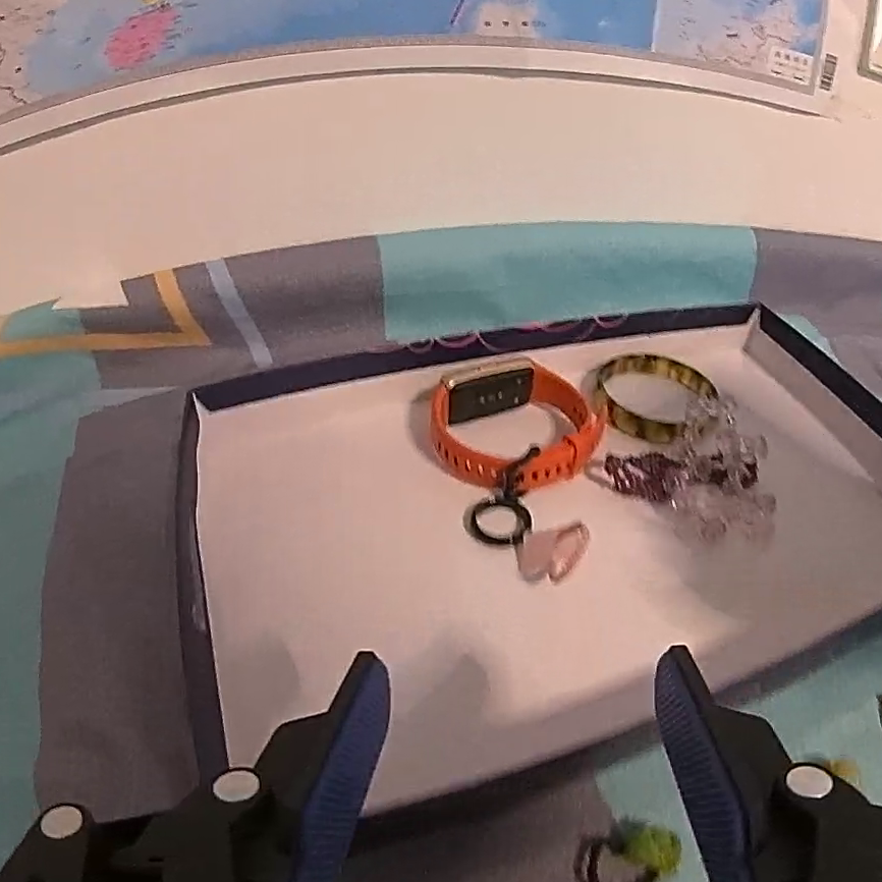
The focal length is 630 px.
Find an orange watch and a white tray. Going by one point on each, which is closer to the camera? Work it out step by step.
Orange watch: pixel (511, 382), depth ~ 26.6 cm
White tray: pixel (336, 543), depth ~ 21.5 cm
Compare the depths: 21.5 < 26.6
Closer: white tray
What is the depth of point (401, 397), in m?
0.27
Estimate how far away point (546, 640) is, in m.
0.20
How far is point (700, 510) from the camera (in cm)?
23.8
